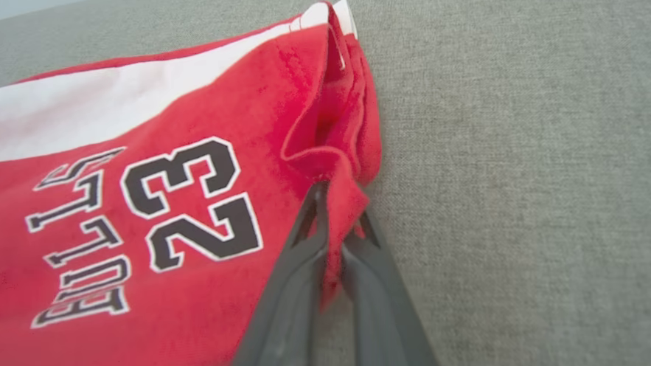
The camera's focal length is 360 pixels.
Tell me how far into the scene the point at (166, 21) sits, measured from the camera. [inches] 8.4 inches
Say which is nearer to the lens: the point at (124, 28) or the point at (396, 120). The point at (396, 120)
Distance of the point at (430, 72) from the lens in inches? 5.4 inches
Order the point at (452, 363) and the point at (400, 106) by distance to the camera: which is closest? The point at (452, 363)
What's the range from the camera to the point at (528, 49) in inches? 5.1 inches
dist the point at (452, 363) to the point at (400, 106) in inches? 3.3 inches
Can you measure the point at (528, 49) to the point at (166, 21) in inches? 7.8 inches
